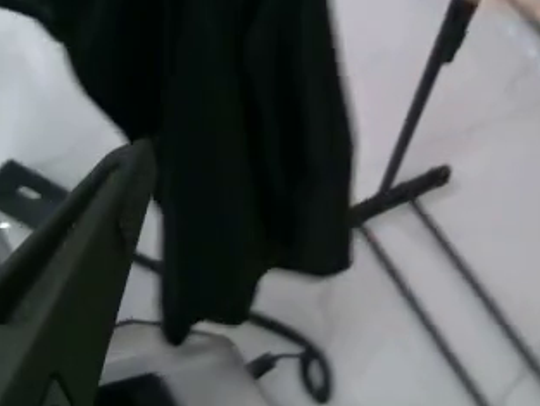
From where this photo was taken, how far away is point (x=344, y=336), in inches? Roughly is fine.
43 in

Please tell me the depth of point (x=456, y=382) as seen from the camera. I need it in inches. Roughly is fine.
42 in

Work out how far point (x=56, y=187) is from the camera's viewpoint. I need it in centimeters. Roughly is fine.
116 cm

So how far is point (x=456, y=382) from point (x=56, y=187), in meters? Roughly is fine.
0.87 m

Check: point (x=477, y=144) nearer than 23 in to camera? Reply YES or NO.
NO

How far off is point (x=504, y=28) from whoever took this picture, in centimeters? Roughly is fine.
160 cm

